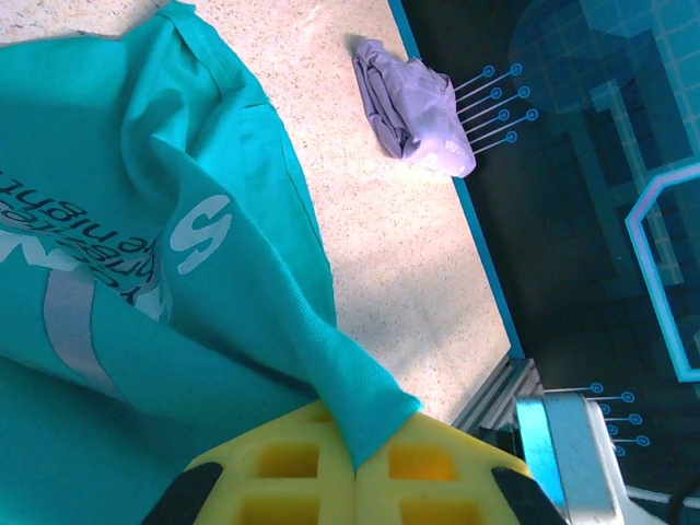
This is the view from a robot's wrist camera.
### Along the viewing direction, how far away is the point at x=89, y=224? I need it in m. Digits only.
0.251

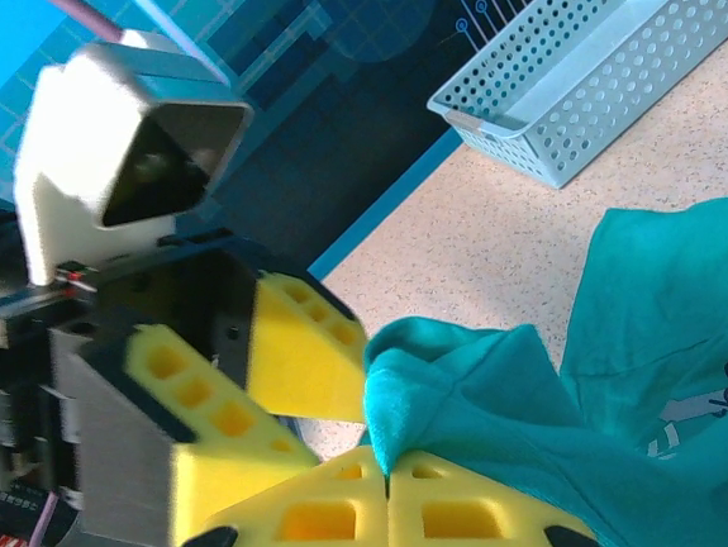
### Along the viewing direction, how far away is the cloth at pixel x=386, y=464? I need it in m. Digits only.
0.079

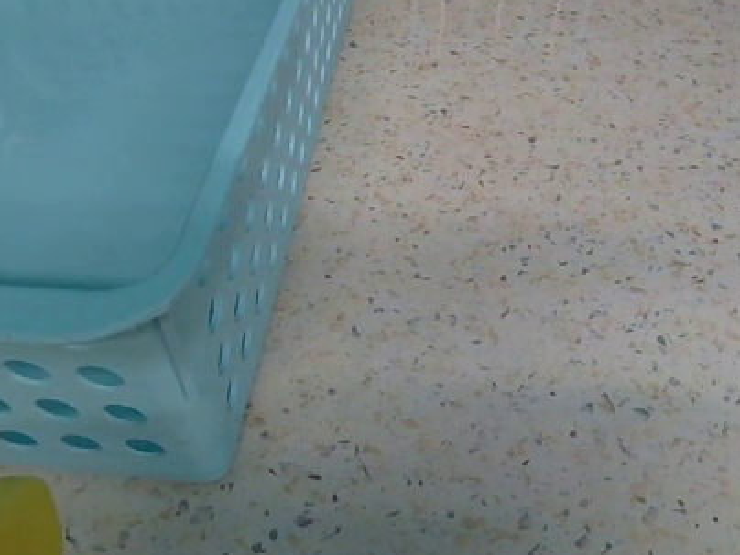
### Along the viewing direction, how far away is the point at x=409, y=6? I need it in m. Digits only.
0.334

